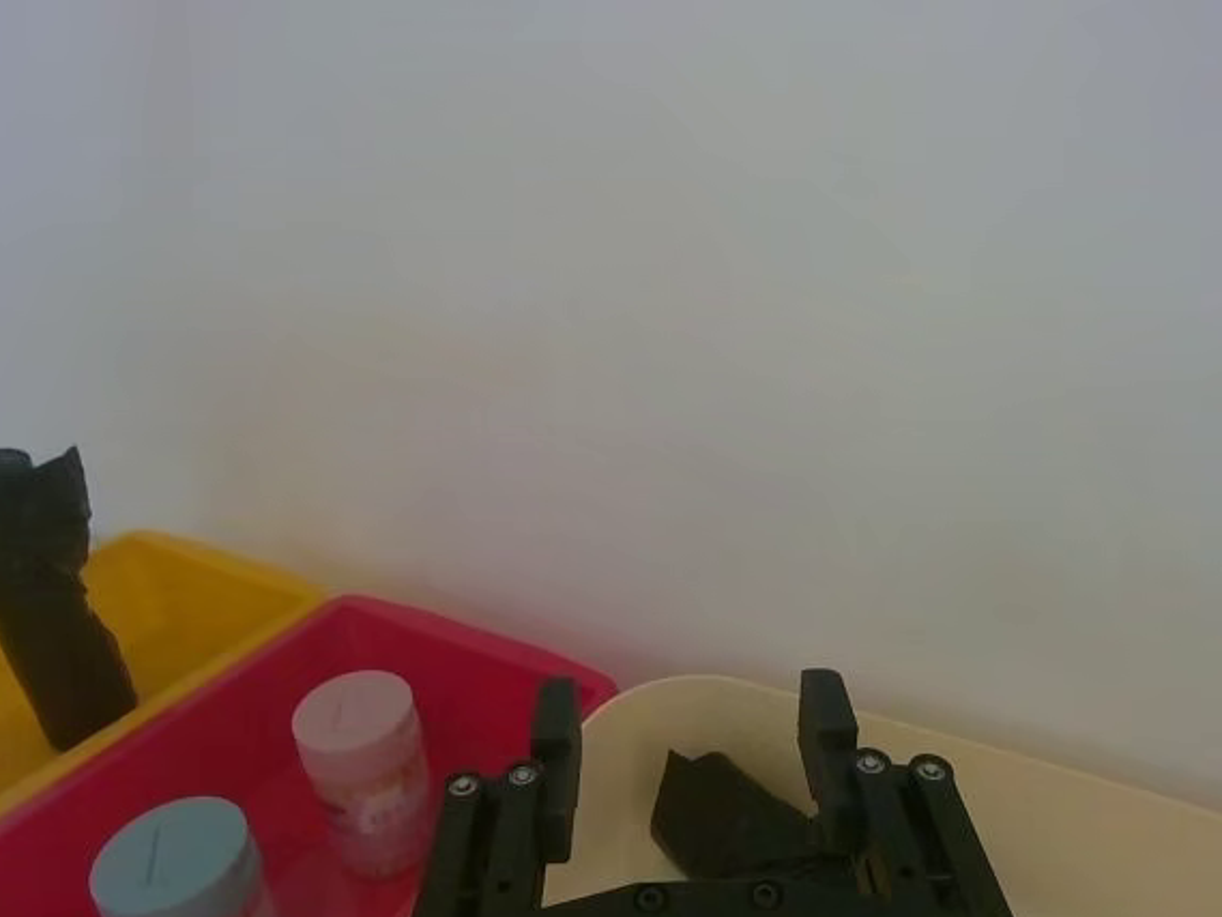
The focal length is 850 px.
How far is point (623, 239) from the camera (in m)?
0.356
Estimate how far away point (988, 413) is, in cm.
31.8
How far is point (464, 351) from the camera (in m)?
0.417
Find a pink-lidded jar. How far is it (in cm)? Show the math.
Position in the image: (357, 729)
Endpoints: (341, 675), (398, 873)
Size in the image = √((398 − 341)² + (873 − 675)²) = 206 px
Physical size ≈ 9.1 cm
Distance = focal length × physical size / size in the image = 850 × 9.1 / 206 = 37.5 cm
